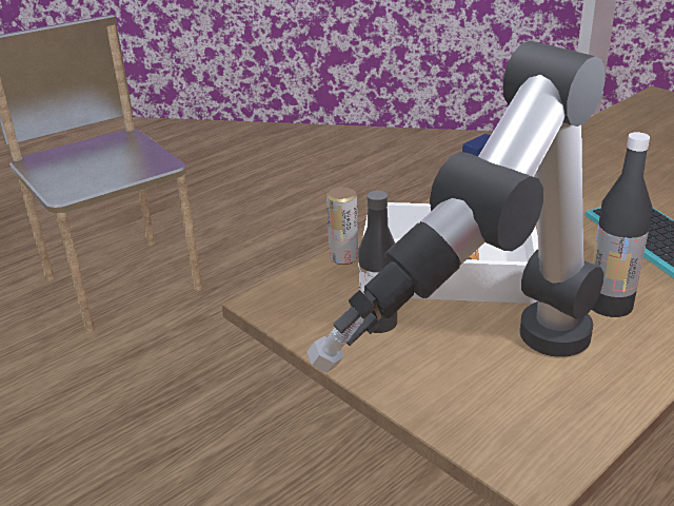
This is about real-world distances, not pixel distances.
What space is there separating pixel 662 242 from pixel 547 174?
534 millimetres

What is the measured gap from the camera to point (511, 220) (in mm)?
817

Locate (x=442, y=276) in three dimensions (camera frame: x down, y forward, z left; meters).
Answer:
(0.025, 0.825, -0.111)

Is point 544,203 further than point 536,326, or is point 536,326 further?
point 536,326

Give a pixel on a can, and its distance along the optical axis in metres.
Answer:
[342, 226], 1.387 metres

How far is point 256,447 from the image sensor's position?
6.916ft

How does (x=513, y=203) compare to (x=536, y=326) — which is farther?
(x=536, y=326)

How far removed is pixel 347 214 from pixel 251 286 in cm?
142.9

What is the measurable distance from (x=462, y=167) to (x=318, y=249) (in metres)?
2.120

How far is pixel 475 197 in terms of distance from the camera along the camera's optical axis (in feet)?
2.680

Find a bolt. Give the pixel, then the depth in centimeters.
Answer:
[331, 348], 82.8 centimeters

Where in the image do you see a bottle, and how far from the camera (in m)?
[623,232], 1.186 m

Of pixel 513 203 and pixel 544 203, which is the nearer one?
pixel 513 203

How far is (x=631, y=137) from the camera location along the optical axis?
1.140 m

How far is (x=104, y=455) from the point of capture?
83.01 inches

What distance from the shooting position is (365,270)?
3.954 feet

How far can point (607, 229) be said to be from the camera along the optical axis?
1.203 m

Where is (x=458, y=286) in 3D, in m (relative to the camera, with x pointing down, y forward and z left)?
(0.055, 1.311, -0.203)

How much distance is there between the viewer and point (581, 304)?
3.761 feet

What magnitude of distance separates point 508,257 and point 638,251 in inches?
10.68
